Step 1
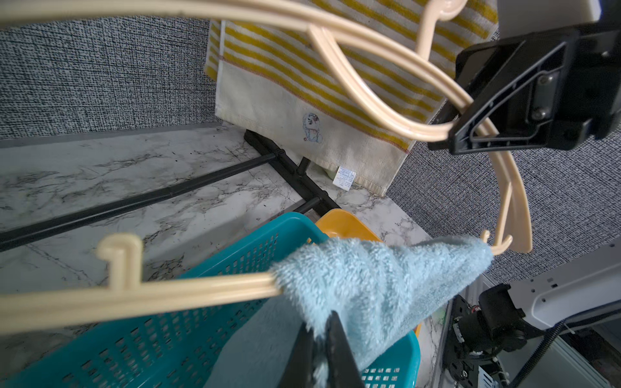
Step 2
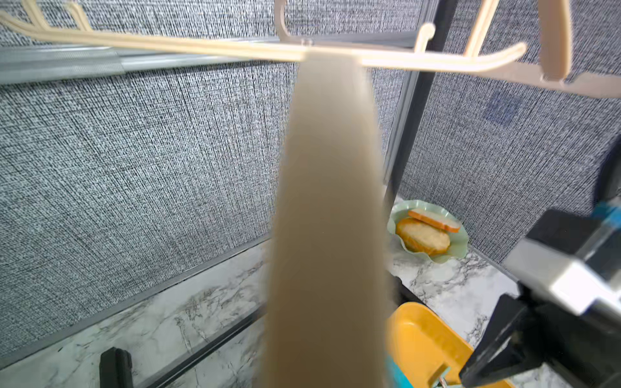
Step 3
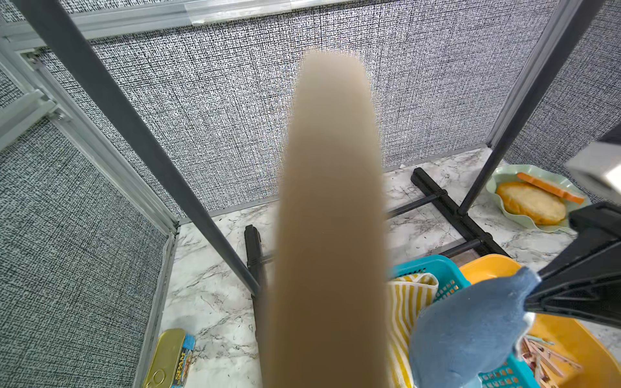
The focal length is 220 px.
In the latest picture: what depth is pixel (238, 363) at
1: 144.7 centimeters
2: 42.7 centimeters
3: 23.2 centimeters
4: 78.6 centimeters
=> 2: 42.7 centimeters
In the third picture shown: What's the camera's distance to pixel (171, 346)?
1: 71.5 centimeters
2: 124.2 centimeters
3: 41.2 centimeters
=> 3: 41.2 centimeters
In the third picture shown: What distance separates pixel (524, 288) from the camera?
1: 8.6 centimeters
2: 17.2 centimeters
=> 2: 17.2 centimeters
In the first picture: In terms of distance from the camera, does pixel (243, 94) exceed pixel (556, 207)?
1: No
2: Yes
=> 1: No
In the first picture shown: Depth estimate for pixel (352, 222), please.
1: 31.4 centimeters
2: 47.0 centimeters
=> 2: 47.0 centimeters
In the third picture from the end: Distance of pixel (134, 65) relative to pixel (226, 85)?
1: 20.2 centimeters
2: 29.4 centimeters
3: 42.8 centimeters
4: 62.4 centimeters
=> 1: 20.2 centimeters
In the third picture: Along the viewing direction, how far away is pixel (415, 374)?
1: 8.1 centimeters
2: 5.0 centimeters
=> 1: 8.1 centimeters
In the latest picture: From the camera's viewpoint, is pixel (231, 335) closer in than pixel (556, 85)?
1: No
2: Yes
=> 2: Yes
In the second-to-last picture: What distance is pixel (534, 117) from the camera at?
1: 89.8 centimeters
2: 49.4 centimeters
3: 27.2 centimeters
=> 2: 49.4 centimeters
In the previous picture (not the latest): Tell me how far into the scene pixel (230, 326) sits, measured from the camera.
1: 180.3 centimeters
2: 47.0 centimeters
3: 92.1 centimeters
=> 2: 47.0 centimeters
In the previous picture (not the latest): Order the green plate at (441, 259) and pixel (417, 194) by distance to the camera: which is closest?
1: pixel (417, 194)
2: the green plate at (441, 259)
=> 2: the green plate at (441, 259)
